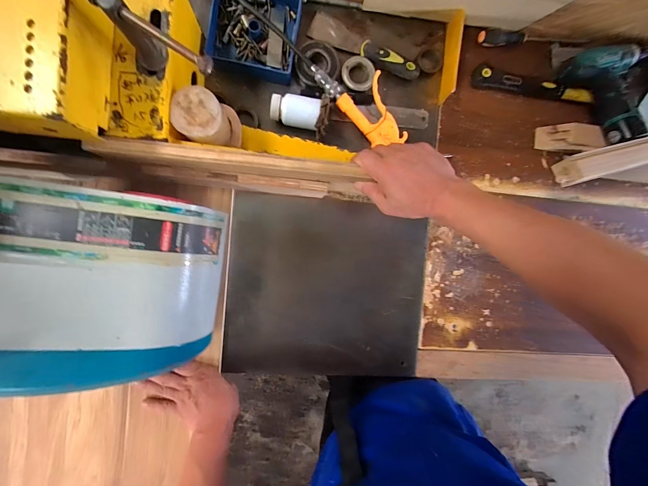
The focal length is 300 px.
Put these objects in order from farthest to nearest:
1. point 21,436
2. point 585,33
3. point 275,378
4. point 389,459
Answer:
point 275,378, point 585,33, point 21,436, point 389,459

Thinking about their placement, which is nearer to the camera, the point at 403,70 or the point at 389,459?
the point at 389,459

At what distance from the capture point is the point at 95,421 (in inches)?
19.41

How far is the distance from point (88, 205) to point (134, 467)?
456mm

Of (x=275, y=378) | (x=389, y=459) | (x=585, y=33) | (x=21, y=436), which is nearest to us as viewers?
(x=389, y=459)

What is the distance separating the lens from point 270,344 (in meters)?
0.539

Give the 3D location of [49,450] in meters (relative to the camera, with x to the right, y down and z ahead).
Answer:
(-0.452, 0.342, 0.487)

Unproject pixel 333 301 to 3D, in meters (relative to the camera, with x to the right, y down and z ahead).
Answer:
(0.018, 0.113, 0.565)

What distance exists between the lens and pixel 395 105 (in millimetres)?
546

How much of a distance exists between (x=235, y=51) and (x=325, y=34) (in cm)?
15.9

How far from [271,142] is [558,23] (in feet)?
1.915

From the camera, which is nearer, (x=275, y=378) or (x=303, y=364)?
(x=303, y=364)

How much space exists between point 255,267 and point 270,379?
1060 mm

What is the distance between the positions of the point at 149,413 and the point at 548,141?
0.885 metres

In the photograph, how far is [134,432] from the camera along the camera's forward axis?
19.67 inches

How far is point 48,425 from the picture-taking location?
48.5 cm

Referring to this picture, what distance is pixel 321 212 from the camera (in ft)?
1.845

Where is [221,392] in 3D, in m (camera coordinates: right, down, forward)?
(-0.164, 0.239, 0.472)

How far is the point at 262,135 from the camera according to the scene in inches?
18.53

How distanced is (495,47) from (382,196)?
425 millimetres

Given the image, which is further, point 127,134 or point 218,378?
point 218,378

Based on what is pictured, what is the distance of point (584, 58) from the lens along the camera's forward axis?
0.541 meters

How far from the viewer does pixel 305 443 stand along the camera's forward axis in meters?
1.432
